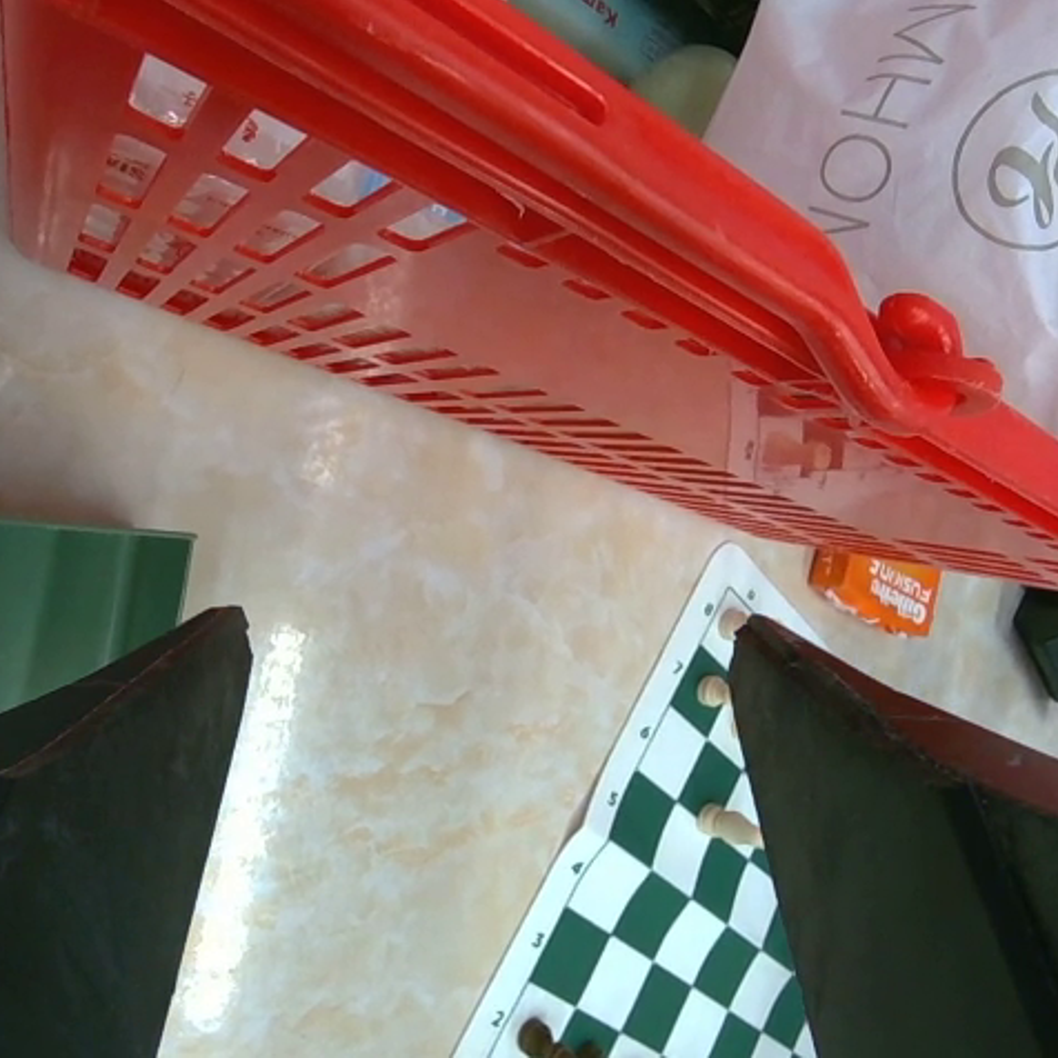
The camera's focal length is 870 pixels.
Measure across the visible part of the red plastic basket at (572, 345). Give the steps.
True span ≈ 17.9 cm
Edge pixels: (3, 28), (1017, 413)
Span in pixels = √((1017 - 3)² + (413 - 28)²) = 1085 px
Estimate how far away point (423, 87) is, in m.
0.084
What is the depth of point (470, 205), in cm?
10.8
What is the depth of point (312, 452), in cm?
33.3
